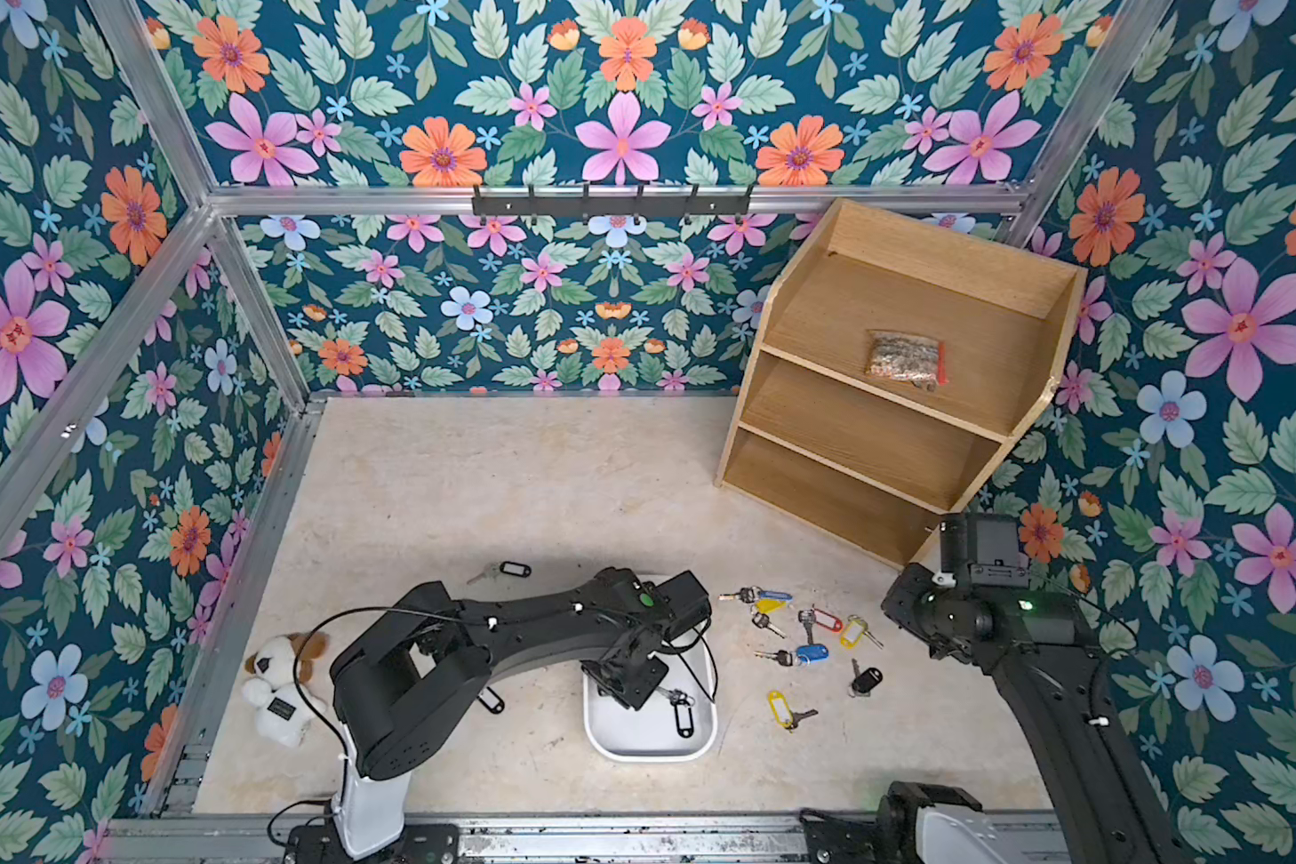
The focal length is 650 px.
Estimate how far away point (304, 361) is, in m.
1.216
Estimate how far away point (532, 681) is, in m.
0.891
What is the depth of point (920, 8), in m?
0.776
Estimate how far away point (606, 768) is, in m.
0.820
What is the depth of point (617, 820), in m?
0.793
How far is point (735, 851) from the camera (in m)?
0.764
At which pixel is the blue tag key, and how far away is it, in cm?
(817, 652), 91.2 cm
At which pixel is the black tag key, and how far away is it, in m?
(513, 569), 0.994 m
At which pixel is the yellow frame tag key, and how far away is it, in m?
(788, 718), 0.851 m
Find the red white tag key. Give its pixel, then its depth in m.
(811, 617), 0.944 m
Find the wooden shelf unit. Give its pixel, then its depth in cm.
(898, 356), 79.9 cm
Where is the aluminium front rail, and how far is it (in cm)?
(117, 862), 76.6 cm
